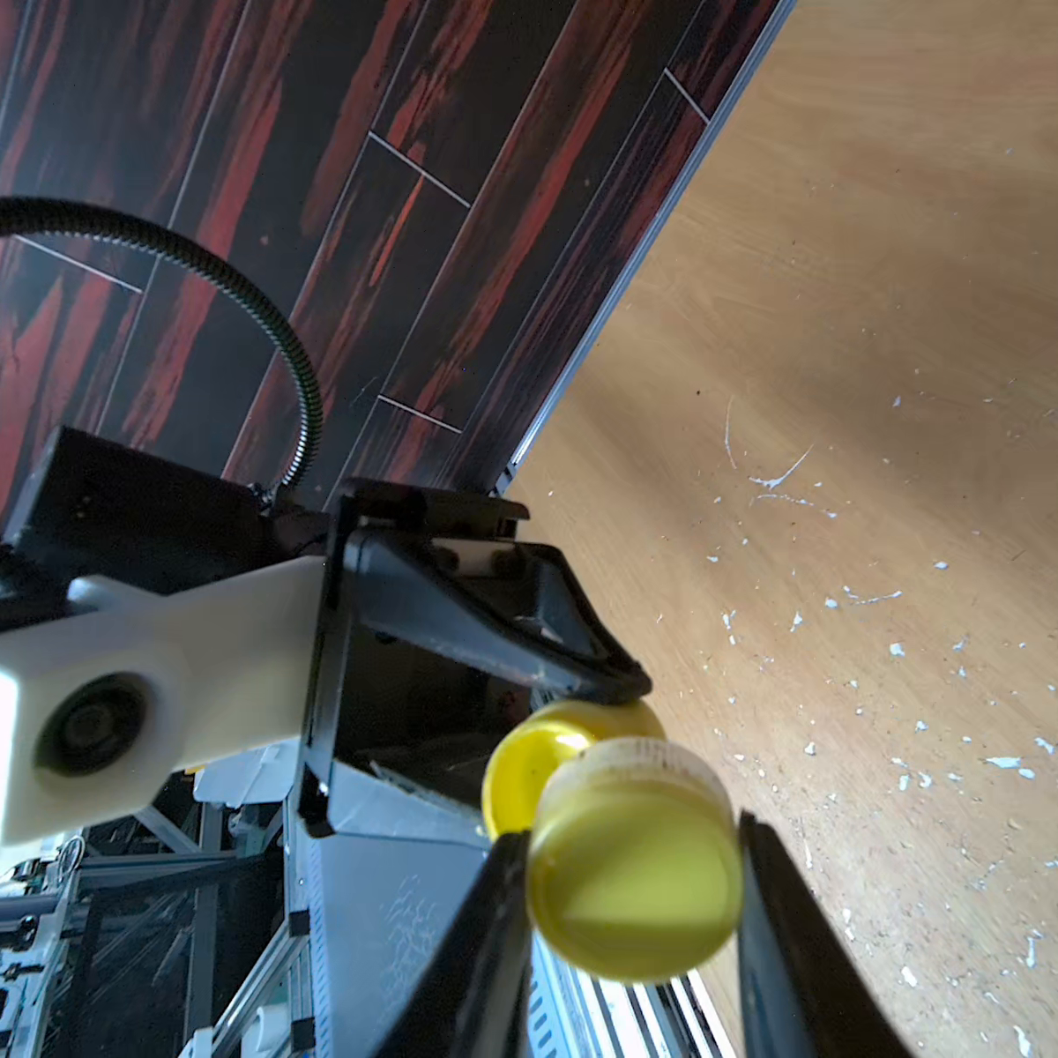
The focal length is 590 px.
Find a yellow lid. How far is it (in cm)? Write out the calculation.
Pixel: (637, 883)
Opposite edges: (529, 860), (741, 860)
Apparent span = 741 - 529 = 212 px
Real span ≈ 2.9 cm
Distance from the camera = focal length × real span / apparent span = 590 × 2.9 / 212 = 8.1 cm
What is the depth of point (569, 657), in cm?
13.9
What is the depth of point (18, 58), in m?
0.453
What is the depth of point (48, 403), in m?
0.583
